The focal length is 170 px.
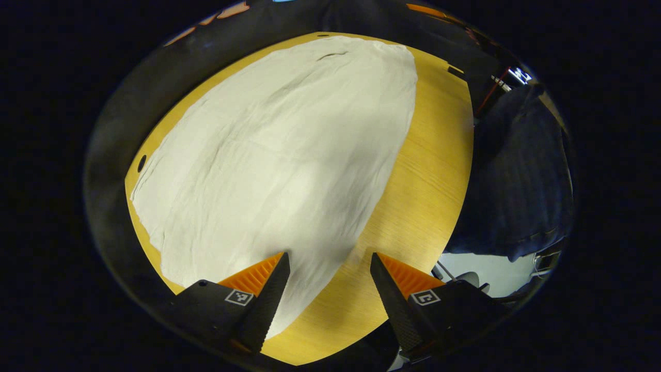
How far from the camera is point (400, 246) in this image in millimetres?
158

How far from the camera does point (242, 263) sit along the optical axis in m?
0.153

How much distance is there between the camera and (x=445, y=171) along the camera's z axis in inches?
6.88

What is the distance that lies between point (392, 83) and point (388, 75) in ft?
0.097

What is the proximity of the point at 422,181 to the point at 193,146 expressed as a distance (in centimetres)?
34.2

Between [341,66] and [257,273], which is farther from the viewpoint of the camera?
[341,66]

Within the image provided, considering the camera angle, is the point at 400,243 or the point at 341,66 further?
the point at 341,66

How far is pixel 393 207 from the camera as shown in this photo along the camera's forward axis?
169 mm

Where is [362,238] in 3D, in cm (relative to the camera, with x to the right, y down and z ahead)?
(3.4, 5.9, 16.4)

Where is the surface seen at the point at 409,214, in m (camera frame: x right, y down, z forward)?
(0.088, 0.032, 0.166)

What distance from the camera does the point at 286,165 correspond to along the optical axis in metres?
0.178

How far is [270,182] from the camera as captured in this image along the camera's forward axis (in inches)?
6.87

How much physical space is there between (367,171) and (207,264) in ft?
0.785

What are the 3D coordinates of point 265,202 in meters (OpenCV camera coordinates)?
(-0.070, 0.016, 0.169)

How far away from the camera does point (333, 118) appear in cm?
19.2

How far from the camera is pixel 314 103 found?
7.86 inches

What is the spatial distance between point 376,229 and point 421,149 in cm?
12.7

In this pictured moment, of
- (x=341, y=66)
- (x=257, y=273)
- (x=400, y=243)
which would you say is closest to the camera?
(x=257, y=273)

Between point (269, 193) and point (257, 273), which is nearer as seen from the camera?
point (257, 273)

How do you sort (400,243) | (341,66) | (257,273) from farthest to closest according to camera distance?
1. (341,66)
2. (400,243)
3. (257,273)

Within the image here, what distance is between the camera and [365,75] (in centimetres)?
20.8

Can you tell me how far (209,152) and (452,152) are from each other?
34.8 cm

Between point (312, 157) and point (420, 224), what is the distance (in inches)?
5.88
